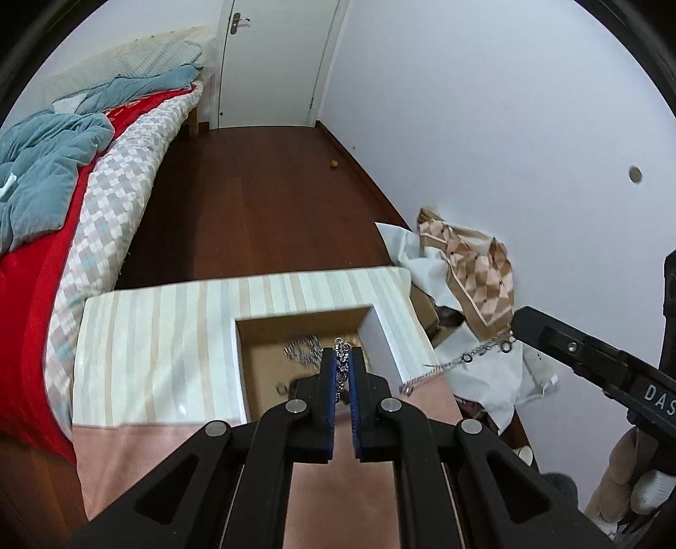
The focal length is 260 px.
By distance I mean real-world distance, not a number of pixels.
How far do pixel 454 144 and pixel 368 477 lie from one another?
107.7 cm

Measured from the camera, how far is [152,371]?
258 mm

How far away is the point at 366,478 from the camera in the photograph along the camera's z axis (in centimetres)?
25.5

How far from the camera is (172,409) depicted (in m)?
0.24

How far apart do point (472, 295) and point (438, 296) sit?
11.9 centimetres

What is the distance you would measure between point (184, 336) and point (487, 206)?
950 millimetres

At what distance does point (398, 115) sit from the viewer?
3.594 ft

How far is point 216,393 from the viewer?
0.28 meters

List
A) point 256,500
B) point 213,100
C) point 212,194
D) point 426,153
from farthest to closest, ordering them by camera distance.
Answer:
1. point 213,100
2. point 212,194
3. point 426,153
4. point 256,500

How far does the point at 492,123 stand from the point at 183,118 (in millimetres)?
1336

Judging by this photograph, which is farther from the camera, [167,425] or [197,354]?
[197,354]

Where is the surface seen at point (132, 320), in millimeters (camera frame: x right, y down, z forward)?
(-308, 50, 292)

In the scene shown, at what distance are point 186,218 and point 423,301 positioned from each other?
1080mm

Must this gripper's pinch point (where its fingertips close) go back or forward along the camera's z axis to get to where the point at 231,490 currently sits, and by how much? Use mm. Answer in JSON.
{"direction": "back", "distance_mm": 76}

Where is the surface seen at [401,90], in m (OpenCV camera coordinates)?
(0.314, -1.001, 1.015)

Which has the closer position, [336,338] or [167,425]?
[167,425]

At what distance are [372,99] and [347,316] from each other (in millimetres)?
1492

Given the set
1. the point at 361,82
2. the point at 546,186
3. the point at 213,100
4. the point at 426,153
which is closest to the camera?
the point at 546,186

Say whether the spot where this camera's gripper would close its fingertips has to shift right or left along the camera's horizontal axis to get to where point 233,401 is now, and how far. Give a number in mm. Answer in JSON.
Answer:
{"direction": "left", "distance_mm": 130}

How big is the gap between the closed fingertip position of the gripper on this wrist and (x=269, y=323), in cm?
18.6

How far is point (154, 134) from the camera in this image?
63.3 centimetres

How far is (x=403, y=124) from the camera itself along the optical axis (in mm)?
1080

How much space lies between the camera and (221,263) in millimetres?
938

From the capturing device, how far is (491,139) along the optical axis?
687mm

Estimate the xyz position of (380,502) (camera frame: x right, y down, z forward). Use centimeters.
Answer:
(5.1, 26.9, 23.7)

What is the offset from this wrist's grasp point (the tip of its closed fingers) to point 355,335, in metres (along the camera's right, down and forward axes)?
(0.024, 0.037, 0.246)

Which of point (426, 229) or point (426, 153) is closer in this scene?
point (426, 229)
